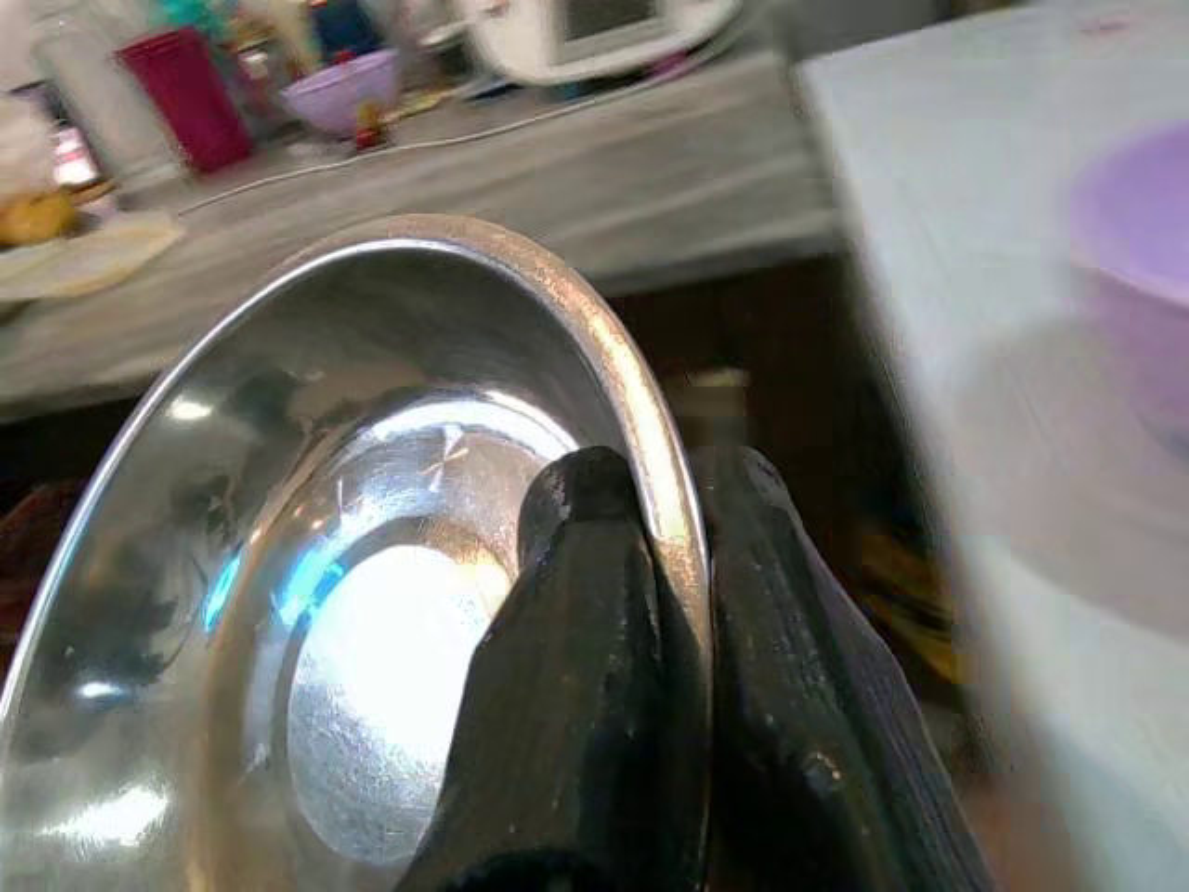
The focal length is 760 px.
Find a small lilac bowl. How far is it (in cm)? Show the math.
Pixel: (327, 97)
Edges: (303, 118), (395, 75)
Span in the image = √((395 − 303)² + (118 − 75)²) = 102 px
Physical span ≈ 11.3 cm
Distance from the camera = focal length × physical span / span in the image = 760 × 11.3 / 102 = 84.2 cm
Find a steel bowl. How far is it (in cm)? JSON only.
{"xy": [283, 567], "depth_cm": 16.8}
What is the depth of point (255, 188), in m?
0.777
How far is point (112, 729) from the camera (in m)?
0.156
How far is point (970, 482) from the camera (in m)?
0.197
